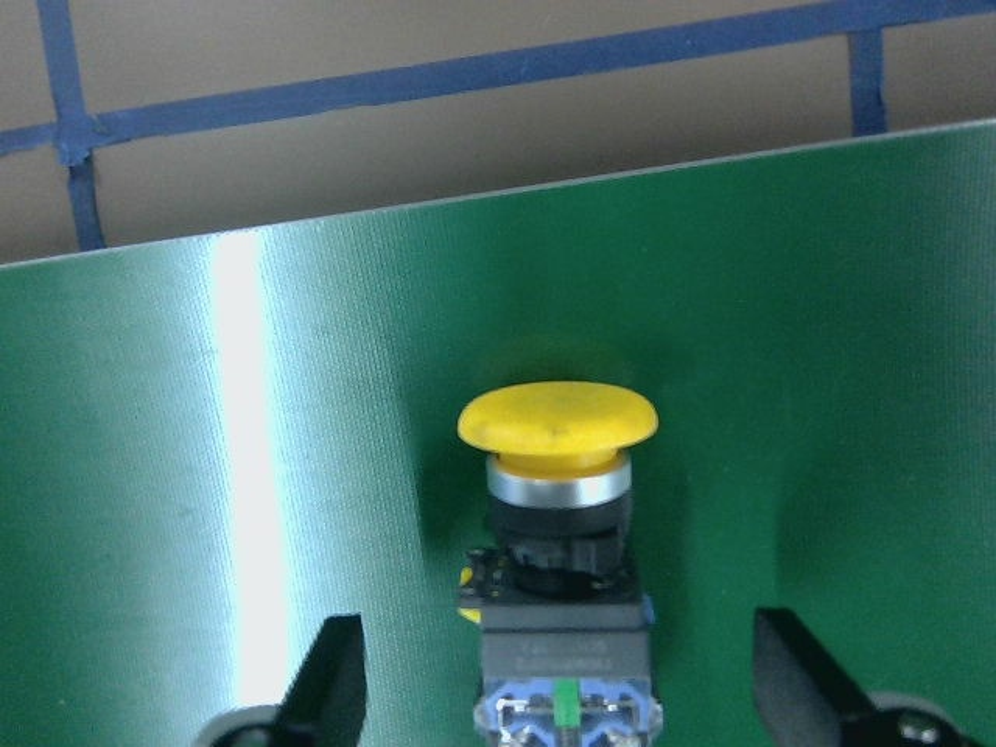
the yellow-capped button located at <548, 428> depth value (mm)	146
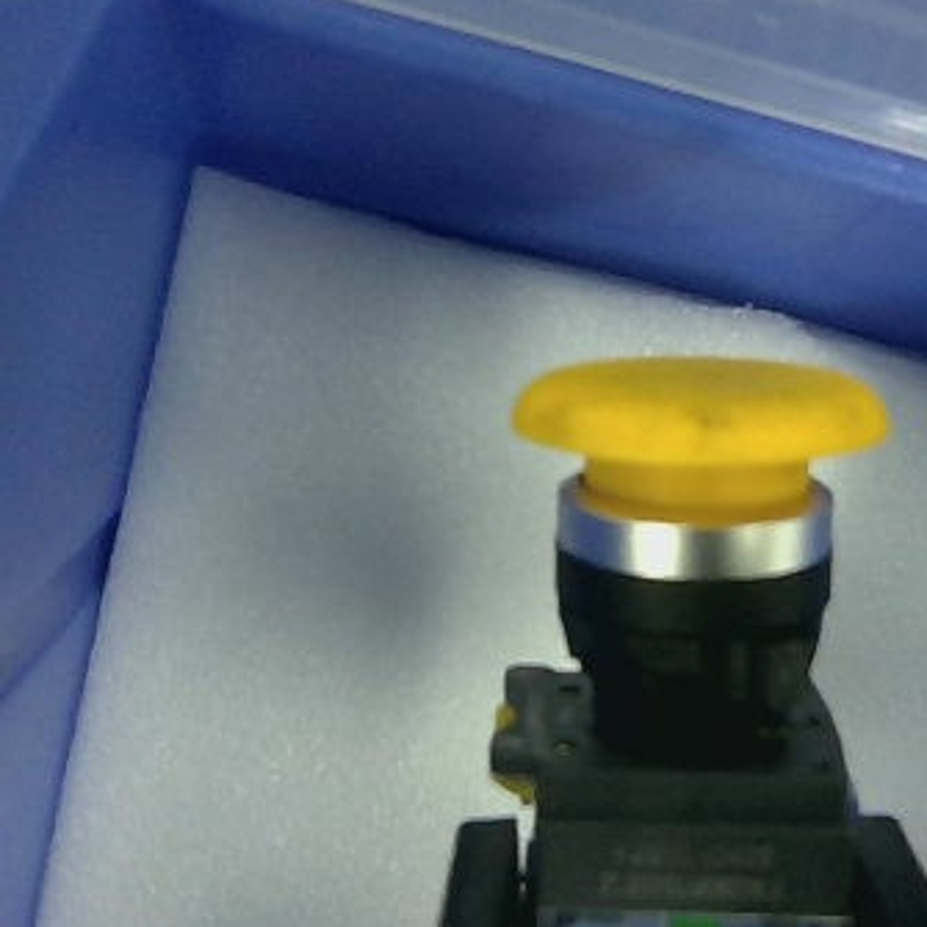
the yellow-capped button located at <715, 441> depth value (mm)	133
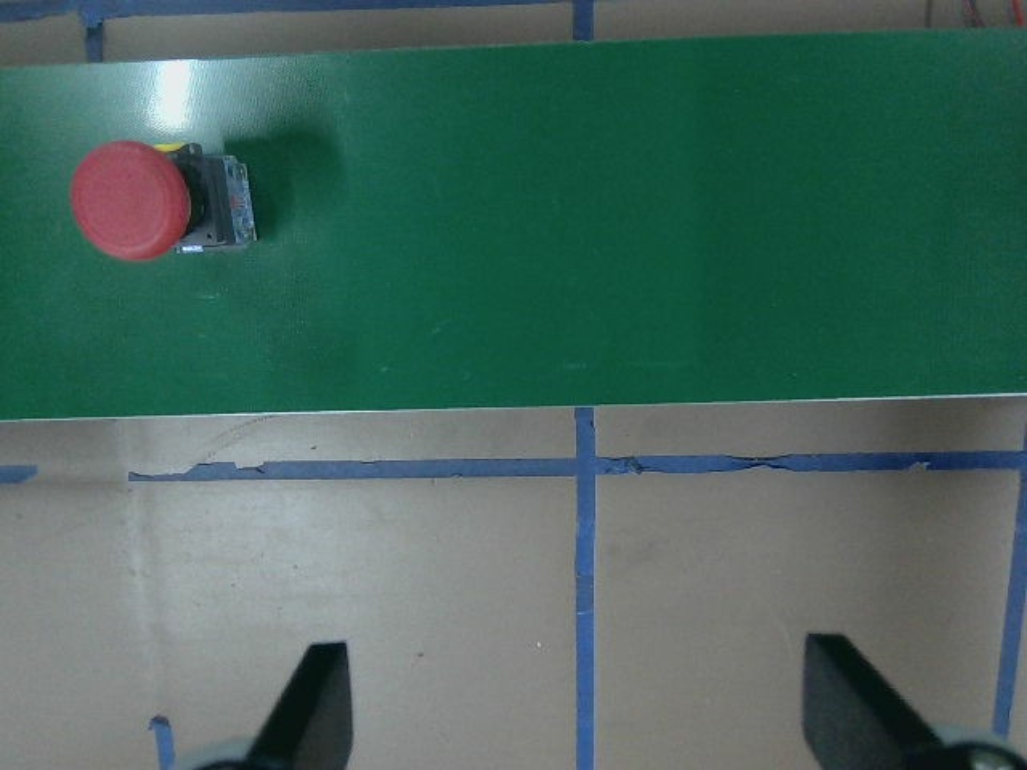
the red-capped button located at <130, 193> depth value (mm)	249
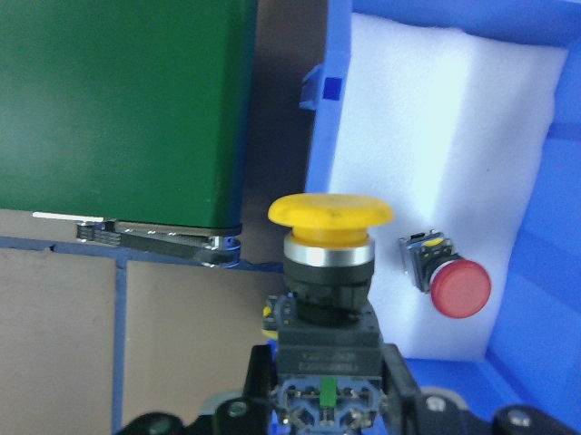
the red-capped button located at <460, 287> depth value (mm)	257
